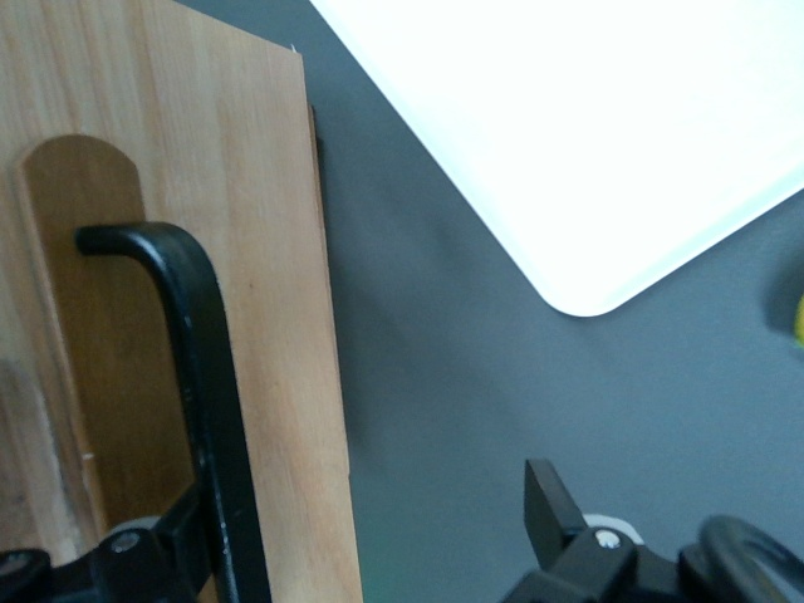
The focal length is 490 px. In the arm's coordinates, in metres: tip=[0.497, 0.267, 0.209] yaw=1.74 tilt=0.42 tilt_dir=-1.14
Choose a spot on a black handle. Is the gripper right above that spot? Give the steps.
Black handle: at (206, 415)
Where the gripper would land: (519, 305)
Offset right in the image ≈ -0.020 m
Offset up in the image ≈ 0.037 m (measured parallel to the ground, though from here the point appears below the landing spot)
Image right, in the arm's axes = (cos(yaw), sin(yaw)) = (cos(1.74), sin(1.74)) = (-0.168, 0.986)
Image up, in the arm's axes = (-sin(yaw), cos(yaw)) = (-0.986, -0.168)
Move = offset right · image right + offset up · image up = -0.020 · (-0.168, 0.986) + 0.037 · (-0.986, -0.168) = (-0.033, -0.026) m
Goal = tip + move = (0.497, 0.267) + (-0.033, -0.026) = (0.464, 0.241) m
Length of the move = √((-0.033)² + (-0.026)²) = 0.042 m
Lined up (within 0.02 m)? 0.042 ≥ 0.02, so no
